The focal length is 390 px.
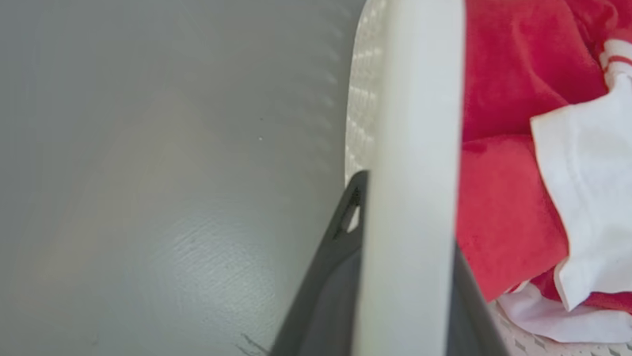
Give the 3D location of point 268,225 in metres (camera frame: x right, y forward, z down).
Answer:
(-0.025, 0.220, 0.026)

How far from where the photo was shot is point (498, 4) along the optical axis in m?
0.135

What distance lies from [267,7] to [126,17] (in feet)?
0.200

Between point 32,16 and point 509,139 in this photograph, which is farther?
point 32,16

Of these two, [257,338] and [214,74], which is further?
[257,338]

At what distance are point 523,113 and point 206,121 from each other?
14.5 cm

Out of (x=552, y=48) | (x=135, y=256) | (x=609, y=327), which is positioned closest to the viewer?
(x=552, y=48)

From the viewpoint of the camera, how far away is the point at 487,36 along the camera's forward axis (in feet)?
0.442

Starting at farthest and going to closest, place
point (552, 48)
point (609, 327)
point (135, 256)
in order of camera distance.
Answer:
point (135, 256)
point (609, 327)
point (552, 48)

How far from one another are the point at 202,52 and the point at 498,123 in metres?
0.137

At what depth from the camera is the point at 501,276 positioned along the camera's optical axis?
0.136 metres

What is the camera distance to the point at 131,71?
0.608 ft

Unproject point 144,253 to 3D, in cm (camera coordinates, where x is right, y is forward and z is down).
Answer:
(-8.7, 21.3, 3.8)

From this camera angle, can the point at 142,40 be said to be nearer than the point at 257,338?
Yes

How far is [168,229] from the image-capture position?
0.695 ft

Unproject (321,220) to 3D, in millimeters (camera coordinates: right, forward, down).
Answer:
(4, 224, 24)

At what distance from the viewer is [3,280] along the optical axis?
20.4 cm

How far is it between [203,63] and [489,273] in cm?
15.5

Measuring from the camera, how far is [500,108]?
13.6cm

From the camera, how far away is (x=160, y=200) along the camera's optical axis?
0.677 ft

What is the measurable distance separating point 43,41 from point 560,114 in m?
0.211

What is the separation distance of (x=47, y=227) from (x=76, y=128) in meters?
0.051

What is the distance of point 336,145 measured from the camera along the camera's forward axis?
21.1cm
